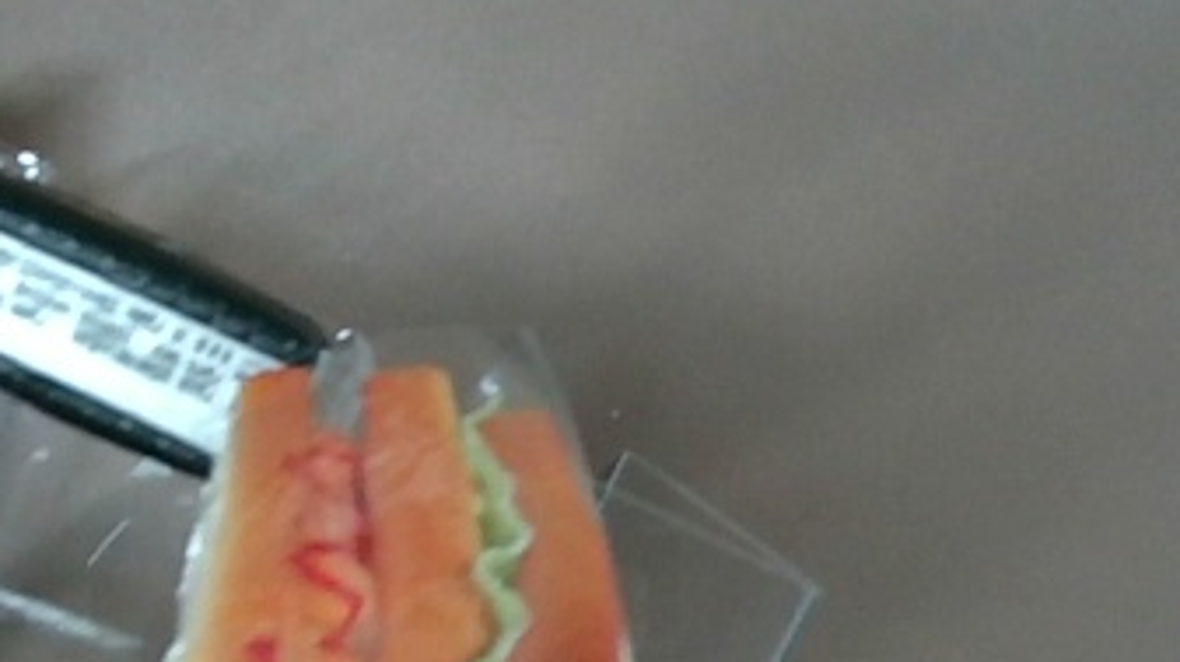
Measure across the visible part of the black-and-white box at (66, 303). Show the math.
Actual span ≈ 3.0 cm
Edge pixels: (20, 398), (108, 219)
Span in the image = √((108 − 20)² + (398 − 219)²) = 199 px
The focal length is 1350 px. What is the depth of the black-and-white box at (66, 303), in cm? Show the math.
Distance = focal length × actual span ÷ span in the image = 1350 × 3.0 ÷ 199 = 20.4 cm
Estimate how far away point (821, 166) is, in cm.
34.9
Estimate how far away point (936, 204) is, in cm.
35.2
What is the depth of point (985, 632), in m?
0.369
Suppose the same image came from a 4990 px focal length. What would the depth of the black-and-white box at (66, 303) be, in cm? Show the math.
Distance = focal length × actual span ÷ span in the image = 4990 × 3.0 ÷ 199 = 75.2 cm
